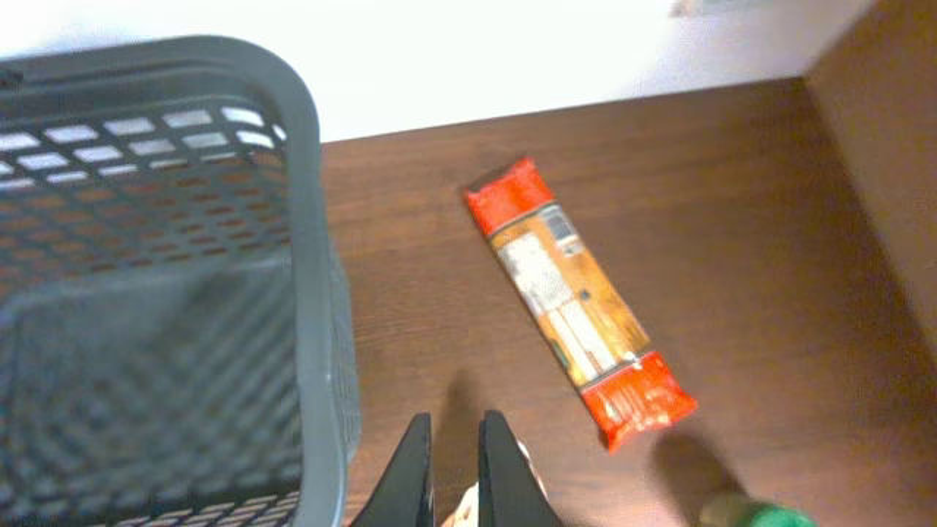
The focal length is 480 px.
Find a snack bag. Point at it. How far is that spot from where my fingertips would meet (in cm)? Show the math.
Where the fingertips would meet: at (463, 437), depth ≈ 9.5 cm
Snack bag: at (636, 400), depth ≈ 44.8 cm
Forward = object depth - fingertip depth = 44.8 - 9.5 = 35.3 cm
Right of the fingertips ≈ 16.3 cm
Down from the fingertips ≈ 9.6 cm
Total distance = √(forward² + right² + down²) = √(35.3² + 16.3² + 9.6²) = 40.0 cm
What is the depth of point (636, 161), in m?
0.562
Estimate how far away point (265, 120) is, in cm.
29.8
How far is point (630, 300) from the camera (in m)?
0.509
